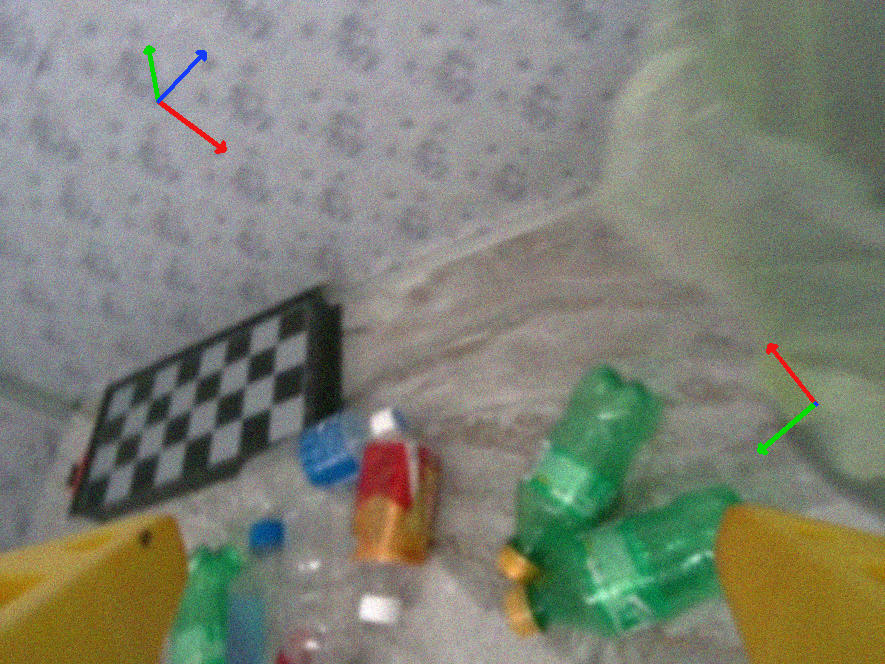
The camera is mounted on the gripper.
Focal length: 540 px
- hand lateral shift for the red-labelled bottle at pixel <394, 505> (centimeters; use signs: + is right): -3.7
